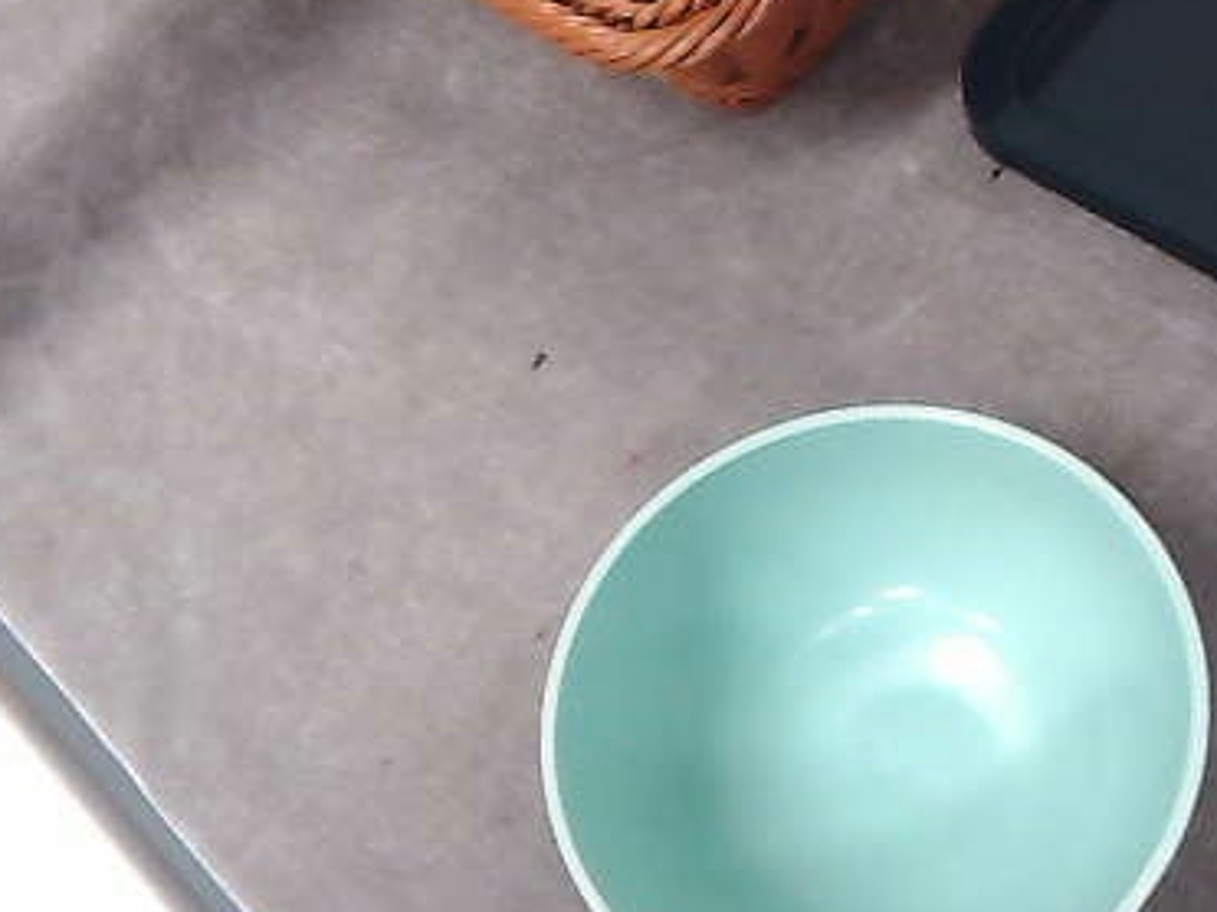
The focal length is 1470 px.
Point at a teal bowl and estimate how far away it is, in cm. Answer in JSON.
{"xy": [880, 713], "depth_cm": 31.7}
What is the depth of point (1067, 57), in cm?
35.3
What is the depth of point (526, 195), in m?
0.404
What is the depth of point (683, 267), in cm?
37.7
